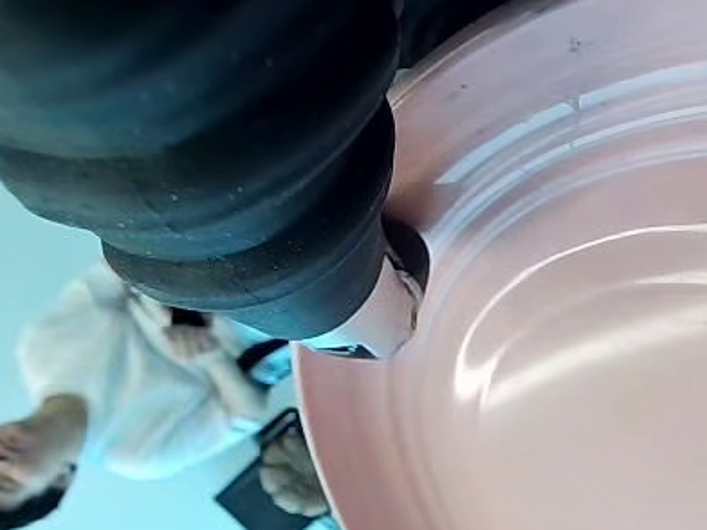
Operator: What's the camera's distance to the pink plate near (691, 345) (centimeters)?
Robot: The depth is 11.5 cm.
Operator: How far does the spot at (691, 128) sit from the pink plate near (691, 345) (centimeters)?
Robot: approx 4.7 cm
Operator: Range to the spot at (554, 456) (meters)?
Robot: 0.149 m, roughly.
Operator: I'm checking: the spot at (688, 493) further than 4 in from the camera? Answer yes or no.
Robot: yes
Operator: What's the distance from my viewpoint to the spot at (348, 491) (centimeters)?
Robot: 16.4 cm.
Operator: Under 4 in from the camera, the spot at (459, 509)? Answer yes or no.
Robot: no
